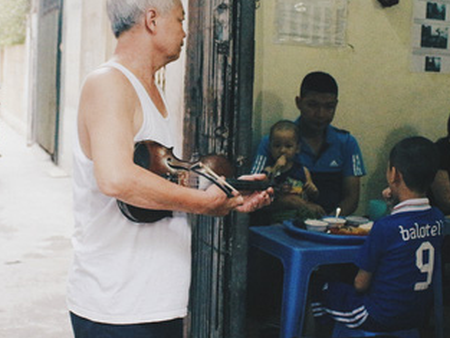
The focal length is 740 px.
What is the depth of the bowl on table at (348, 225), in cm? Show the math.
Edges: (323, 220), (373, 221)
Real size ~ 26.9 cm
Apparent size = sqrt((373 - 323)**2 + (221 - 220)**2) = 50 px
Depth = focal length * real size / apparent size = 740 * 26.9 / 50 = 398.1 cm
